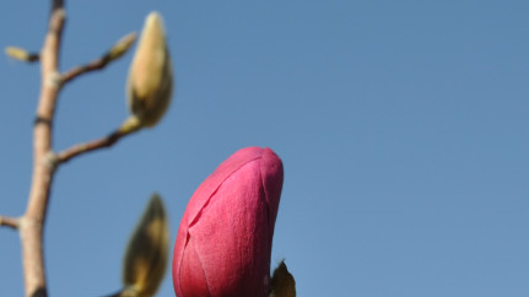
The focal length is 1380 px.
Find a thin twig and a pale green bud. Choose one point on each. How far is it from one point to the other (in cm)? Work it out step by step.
Thin twig: at (100, 141), depth ≈ 48.2 cm
Pale green bud: at (150, 74), depth ≈ 47.1 cm
Difference in the image plane ≈ 2.9 cm
Depth difference = 48.2 − 47.1 = 1.1 cm
Distance = √(difference in the image plane² + depth difference²) = √(2.9² + 1.1²) = 3.1 cm
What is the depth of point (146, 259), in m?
0.453
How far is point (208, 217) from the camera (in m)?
0.293
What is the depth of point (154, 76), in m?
0.472
